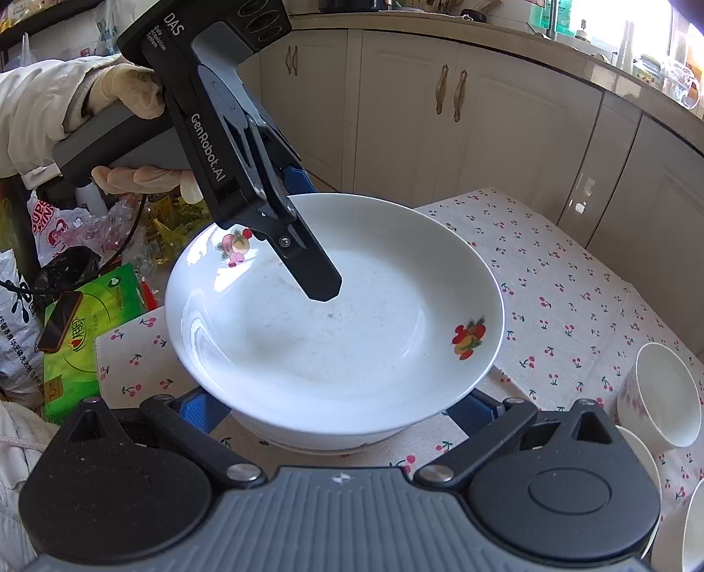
[request] The point at (366,386) — depth? No need to be exact.
[reply] 14 centimetres
[request] Quick check: how far is the point at (173,245) from the point at (432,232)? No need to be exact.
[reply] 109 centimetres
[request] So how much further back is the point at (114,244) than the point at (282,353), then? No need to be exact.
[reply] 81 centimetres
[request] Could you work out the distance between the point at (259,207) and the point at (114,244)? No need to be exact.
[reply] 116 centimetres
[request] How much greater is the camera distance to the point at (173,245) than to the point at (229,45)? No need to be exact.
[reply] 90 centimetres
[request] I want to know how far the point at (259,207) is from the camera. No need to be exact.
[reply] 11 centimetres
[request] What depth does the camera see the point at (432,232) at? No need to be exact.
[reply] 19 centimetres
[request] Judging from the image, how far is the point at (282,353) from the point at (366,386)? No need to be exact.
[reply] 4 centimetres
